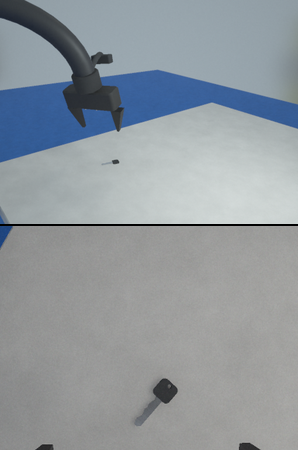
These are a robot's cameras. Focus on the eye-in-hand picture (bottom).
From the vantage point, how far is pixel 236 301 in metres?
0.298

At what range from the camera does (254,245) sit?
305mm

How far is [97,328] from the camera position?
0.901 ft

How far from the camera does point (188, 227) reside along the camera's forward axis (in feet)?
0.968

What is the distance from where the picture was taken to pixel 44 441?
26.1cm

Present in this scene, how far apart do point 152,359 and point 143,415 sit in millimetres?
53

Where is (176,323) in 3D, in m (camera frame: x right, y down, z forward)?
(0.026, -0.015, 0.287)

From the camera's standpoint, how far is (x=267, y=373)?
0.980 feet

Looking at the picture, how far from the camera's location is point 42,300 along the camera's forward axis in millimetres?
268

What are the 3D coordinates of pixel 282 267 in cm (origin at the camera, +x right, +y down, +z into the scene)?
(13.9, -7.4, 30.9)

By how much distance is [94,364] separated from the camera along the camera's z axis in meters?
0.272

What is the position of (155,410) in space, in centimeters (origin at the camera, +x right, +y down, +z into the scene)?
(0.7, 6.9, 27.9)

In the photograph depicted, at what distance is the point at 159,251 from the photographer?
0.289 meters
